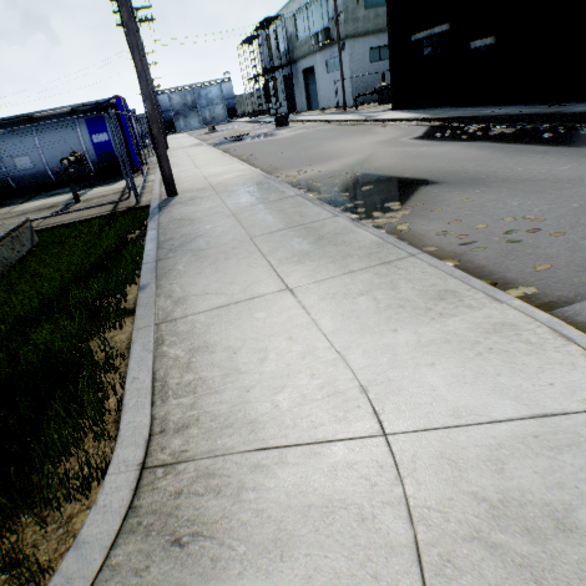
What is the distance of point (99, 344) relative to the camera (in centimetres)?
359

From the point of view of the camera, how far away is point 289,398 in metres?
2.56

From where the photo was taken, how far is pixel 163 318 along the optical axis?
12.3 ft

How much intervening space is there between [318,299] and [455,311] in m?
1.11

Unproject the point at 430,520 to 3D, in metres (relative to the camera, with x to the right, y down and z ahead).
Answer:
(0.56, 0.94, 1.80)

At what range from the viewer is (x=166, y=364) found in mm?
3055

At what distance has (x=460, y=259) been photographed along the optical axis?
14.5ft

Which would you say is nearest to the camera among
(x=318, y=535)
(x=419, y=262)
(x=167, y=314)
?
(x=318, y=535)

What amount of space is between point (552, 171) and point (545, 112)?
20.5 feet

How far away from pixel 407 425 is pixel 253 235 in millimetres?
3901

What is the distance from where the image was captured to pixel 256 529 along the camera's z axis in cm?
184

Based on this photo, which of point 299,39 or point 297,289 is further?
point 299,39

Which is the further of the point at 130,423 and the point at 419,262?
the point at 419,262

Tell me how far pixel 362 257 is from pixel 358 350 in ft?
5.52

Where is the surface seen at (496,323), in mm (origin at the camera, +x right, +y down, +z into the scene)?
(1416, 201, 2977)

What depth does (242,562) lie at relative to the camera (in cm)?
172

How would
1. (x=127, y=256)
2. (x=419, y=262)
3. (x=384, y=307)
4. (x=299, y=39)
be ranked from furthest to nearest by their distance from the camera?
(x=299, y=39)
(x=127, y=256)
(x=419, y=262)
(x=384, y=307)

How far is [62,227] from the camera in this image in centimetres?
855

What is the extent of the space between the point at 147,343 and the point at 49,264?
3.59 m

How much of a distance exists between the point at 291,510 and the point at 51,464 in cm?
162

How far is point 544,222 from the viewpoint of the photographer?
501cm

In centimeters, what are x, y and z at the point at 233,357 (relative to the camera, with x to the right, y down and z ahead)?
(-46, 48, 303)

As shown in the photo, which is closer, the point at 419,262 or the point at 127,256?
the point at 419,262
